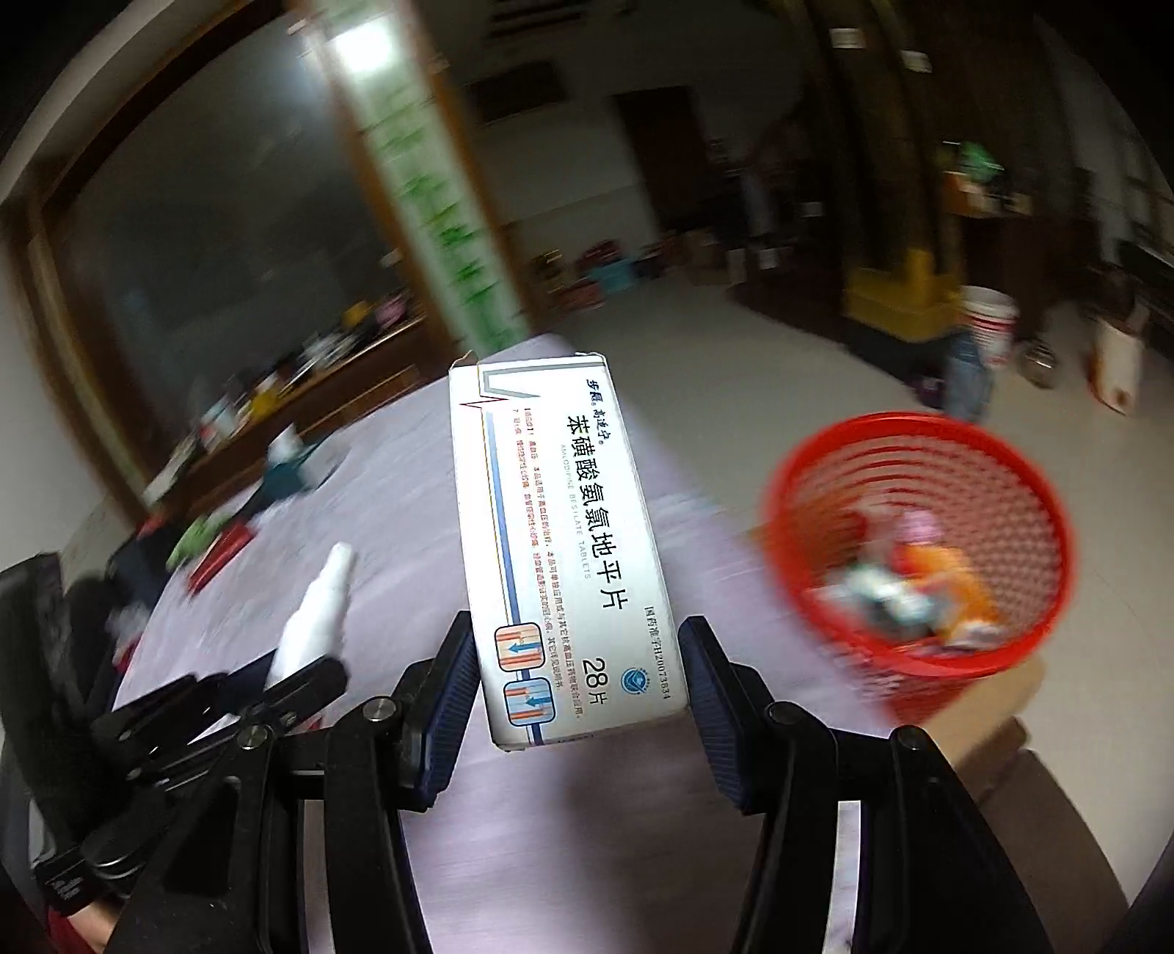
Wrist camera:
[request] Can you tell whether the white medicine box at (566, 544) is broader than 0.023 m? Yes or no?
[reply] Yes
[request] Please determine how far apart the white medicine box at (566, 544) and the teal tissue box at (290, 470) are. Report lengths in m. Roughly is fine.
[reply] 0.66
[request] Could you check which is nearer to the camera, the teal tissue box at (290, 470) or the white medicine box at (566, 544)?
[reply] white medicine box
